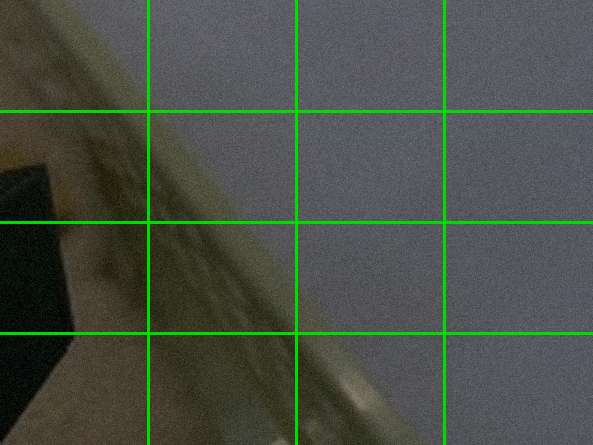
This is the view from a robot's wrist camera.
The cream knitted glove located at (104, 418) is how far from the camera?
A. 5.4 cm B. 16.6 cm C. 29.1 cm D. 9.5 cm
B

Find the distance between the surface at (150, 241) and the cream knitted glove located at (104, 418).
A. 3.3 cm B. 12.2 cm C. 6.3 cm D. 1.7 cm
C

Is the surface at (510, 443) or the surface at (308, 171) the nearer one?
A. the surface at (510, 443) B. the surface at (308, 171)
A

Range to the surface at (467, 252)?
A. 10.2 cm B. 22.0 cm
B

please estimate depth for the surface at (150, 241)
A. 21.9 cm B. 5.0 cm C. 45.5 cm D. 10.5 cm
A

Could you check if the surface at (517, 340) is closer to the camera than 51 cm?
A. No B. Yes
B

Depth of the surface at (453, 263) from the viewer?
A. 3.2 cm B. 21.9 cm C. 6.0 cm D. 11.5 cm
B

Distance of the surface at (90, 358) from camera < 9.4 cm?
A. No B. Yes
A

